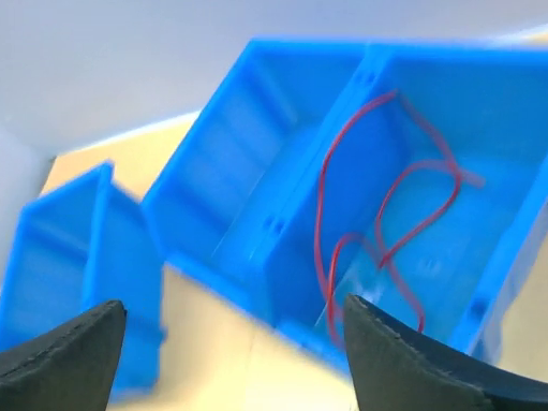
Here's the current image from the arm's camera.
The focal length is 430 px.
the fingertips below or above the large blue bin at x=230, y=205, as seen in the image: Below.
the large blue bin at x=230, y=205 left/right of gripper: Left.
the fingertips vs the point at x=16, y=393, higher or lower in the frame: Higher.
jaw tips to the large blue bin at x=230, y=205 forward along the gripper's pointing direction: 254 millimeters.
